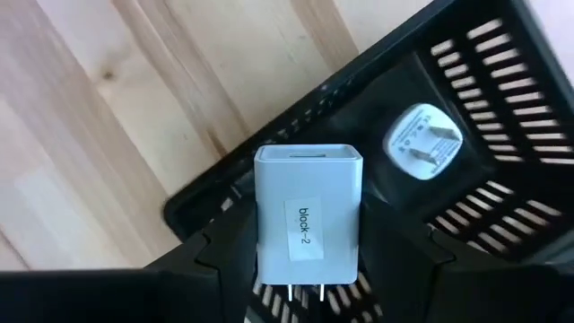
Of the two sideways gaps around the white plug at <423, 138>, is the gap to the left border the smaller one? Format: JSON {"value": "no"}
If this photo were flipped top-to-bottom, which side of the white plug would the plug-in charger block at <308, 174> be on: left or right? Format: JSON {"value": "left"}
